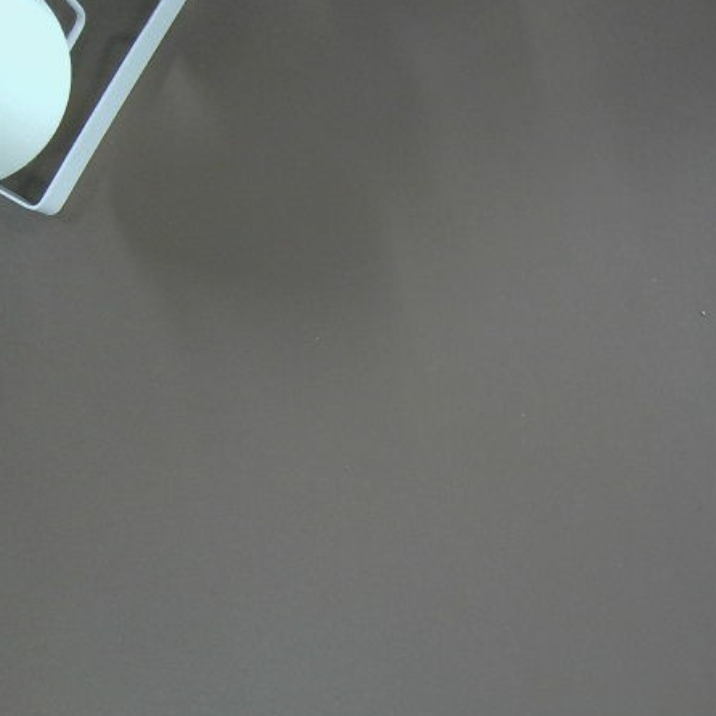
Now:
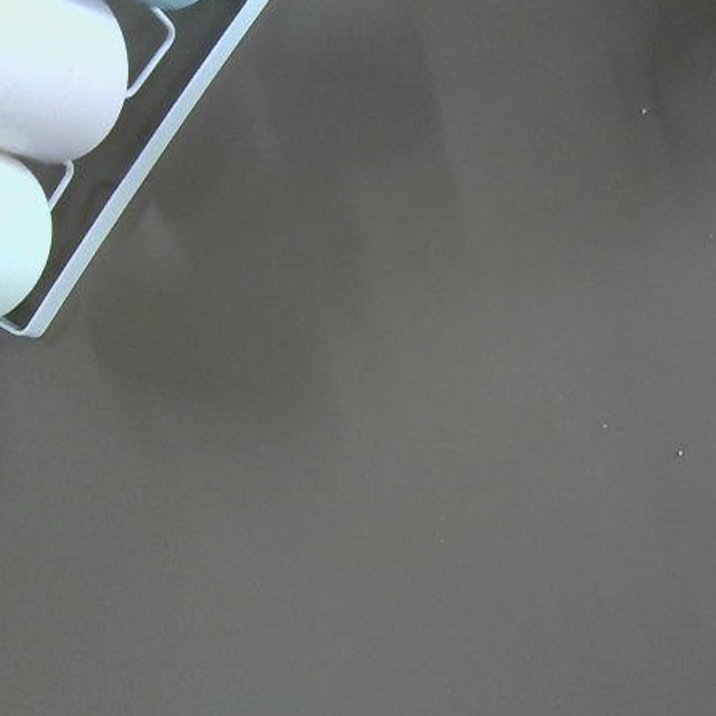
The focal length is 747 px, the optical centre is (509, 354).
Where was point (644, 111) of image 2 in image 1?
out of view
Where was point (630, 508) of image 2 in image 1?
out of view
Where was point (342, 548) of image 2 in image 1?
[410, 451]
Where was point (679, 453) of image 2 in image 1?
out of view
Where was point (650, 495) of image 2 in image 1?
out of view
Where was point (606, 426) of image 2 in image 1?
[704, 313]
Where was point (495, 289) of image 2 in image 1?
[577, 157]
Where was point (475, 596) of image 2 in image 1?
[560, 503]
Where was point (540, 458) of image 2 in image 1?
[630, 350]
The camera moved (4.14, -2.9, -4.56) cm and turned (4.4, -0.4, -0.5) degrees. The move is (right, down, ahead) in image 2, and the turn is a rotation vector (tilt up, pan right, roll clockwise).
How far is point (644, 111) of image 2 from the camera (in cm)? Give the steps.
Same point in image 1: out of view, so can't triangulate
Estimated depth ≈ 40.3 cm
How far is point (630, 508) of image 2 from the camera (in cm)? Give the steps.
Same point in image 1: out of view, so can't triangulate
Estimated depth ≈ 38.5 cm
